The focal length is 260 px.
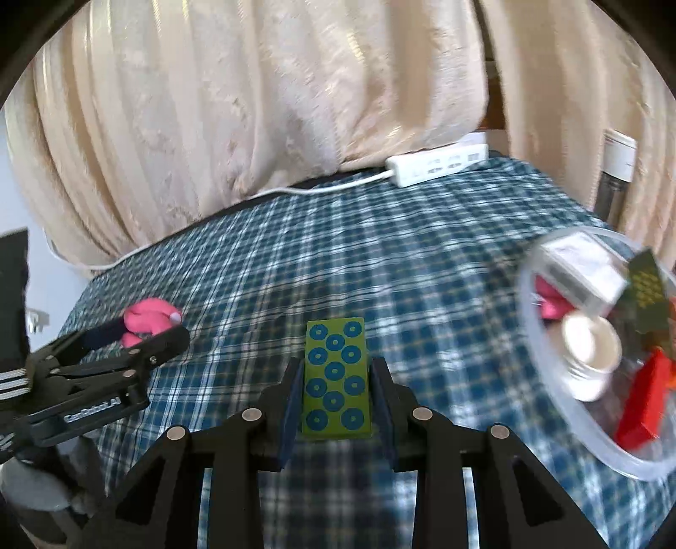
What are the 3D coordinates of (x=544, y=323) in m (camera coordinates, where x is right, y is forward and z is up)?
(0.149, 0.146, -0.019)

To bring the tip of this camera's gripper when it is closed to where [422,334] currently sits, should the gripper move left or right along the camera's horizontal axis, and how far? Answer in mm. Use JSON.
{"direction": "right", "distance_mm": 58}

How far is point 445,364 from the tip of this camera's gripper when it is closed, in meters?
0.074

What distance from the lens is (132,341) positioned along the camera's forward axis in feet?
0.508

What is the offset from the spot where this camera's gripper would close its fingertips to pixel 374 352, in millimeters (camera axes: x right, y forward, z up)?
(23, 49, -2)

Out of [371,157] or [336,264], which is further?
[371,157]

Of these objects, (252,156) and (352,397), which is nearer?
(352,397)

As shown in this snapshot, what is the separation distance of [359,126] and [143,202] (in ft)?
1.617

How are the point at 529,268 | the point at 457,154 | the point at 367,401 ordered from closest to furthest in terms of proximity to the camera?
1. the point at 367,401
2. the point at 529,268
3. the point at 457,154

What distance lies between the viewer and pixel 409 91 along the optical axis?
316mm

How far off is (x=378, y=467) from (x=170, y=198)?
23.74 inches

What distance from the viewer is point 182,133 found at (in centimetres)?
36.1

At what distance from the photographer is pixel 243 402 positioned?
0.566ft

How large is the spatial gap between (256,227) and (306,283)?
187 millimetres

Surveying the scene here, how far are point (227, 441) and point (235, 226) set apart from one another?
41.5cm

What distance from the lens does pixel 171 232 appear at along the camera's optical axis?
0.523m

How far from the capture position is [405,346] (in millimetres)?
175

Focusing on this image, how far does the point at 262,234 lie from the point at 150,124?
0.351 metres

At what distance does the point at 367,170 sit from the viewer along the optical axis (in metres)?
0.422

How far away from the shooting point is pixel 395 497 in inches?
4.21

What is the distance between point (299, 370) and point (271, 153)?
0.408 m

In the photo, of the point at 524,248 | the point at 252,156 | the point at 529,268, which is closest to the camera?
the point at 529,268

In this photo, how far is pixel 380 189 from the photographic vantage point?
1.206ft

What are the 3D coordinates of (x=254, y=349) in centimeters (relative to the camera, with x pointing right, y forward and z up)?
(-7.1, 20.7, -4.4)

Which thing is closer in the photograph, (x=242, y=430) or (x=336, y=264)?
(x=242, y=430)

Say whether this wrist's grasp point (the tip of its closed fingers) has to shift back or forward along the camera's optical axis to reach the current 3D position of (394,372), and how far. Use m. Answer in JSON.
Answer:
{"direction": "forward", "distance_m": 0.035}

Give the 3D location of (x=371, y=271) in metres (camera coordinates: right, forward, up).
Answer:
(0.029, 0.240, 0.024)
